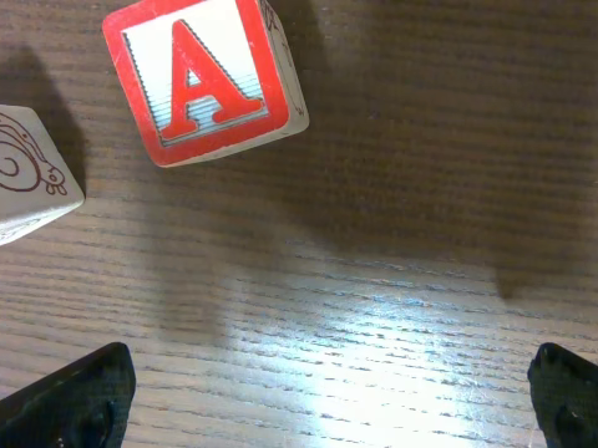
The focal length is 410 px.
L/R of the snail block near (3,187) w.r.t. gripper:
Left
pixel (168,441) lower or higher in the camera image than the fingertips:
Lower
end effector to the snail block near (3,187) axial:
1.5 centimeters
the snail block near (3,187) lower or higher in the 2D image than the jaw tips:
Higher
